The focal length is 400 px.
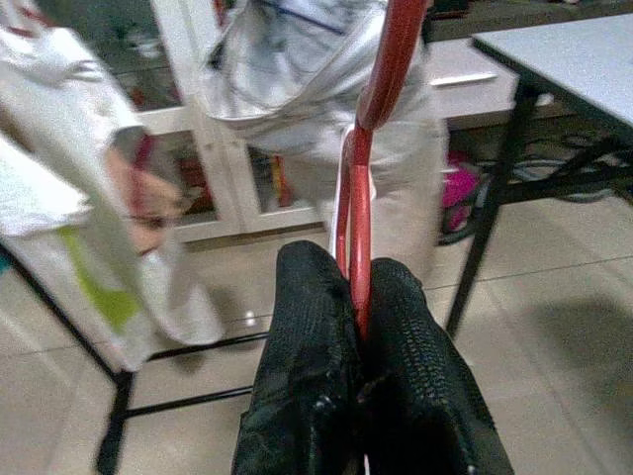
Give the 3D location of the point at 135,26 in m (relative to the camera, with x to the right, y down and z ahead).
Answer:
(-0.448, -0.509, 0.978)

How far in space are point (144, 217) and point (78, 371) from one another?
2.387 feet

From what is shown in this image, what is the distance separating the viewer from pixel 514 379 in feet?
2.92

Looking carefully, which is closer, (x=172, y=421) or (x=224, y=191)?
(x=172, y=421)

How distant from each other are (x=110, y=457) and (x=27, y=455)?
0.19 m

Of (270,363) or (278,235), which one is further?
(278,235)

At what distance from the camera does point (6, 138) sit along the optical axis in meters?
0.41

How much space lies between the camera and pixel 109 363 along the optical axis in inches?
35.15

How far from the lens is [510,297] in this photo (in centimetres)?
103.7

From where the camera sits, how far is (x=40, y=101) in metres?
0.47

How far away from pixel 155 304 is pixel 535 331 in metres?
0.86

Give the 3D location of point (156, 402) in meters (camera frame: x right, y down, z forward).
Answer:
(-0.367, 0.388, 0.910)

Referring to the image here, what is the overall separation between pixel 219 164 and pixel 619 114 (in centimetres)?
91.3

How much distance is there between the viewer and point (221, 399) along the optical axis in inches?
34.97

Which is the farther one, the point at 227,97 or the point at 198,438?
the point at 198,438

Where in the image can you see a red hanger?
(360, 198)

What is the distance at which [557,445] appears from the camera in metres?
0.80

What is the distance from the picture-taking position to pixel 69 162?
1.573 feet
